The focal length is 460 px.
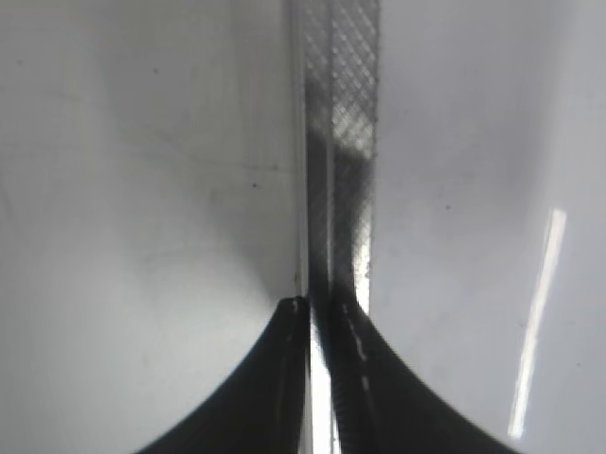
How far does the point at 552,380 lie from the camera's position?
5.52 inches

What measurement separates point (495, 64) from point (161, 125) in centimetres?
7.5

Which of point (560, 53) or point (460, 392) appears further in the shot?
point (460, 392)

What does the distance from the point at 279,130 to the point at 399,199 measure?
3.2 centimetres

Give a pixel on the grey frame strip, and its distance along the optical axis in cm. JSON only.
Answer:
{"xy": [344, 142], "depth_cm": 10.1}

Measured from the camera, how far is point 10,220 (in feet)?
0.373

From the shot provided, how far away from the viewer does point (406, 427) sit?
2.65 inches

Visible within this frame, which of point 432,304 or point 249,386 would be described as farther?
point 432,304

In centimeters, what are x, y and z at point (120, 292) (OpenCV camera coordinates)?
(-4.7, 2.1, 12.2)

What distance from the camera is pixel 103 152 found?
0.108 metres

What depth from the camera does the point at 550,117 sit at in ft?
0.362

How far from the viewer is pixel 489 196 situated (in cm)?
11.4

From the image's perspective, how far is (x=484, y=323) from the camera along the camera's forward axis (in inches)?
5.07

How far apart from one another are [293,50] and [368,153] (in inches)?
1.08

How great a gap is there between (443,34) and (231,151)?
53 mm

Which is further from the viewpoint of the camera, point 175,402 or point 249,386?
point 175,402

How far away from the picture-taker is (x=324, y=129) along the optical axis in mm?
100

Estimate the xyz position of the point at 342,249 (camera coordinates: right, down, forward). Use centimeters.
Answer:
(0.9, 0.9, 10.9)
